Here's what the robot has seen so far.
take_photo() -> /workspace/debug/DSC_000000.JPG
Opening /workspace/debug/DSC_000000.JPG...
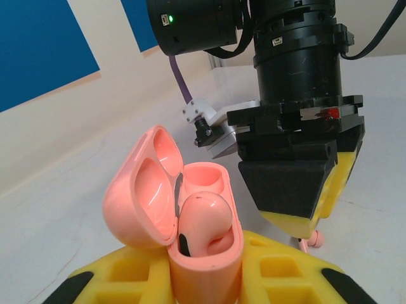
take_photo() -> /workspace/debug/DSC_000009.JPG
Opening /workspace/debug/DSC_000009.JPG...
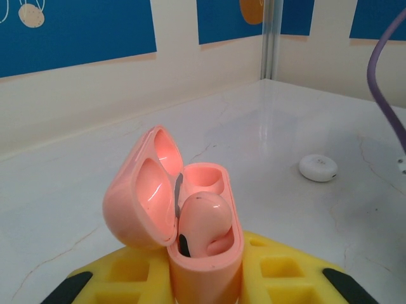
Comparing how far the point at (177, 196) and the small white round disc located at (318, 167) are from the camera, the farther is the small white round disc located at (318, 167).
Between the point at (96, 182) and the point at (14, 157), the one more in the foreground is the point at (96, 182).
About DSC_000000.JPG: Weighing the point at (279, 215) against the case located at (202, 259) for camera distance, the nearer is the case located at (202, 259).
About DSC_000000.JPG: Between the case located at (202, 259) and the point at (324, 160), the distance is 4.4 inches.
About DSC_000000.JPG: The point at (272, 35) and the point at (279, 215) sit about 4.7 inches from each other.
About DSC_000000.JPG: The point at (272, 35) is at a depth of 6.5 inches.
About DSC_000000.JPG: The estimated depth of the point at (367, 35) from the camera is 22.1 inches.
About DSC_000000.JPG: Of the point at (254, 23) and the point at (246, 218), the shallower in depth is the point at (254, 23).
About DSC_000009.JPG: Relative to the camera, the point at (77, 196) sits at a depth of 13.2 inches.
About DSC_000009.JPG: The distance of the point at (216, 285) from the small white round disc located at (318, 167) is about 12.1 inches.
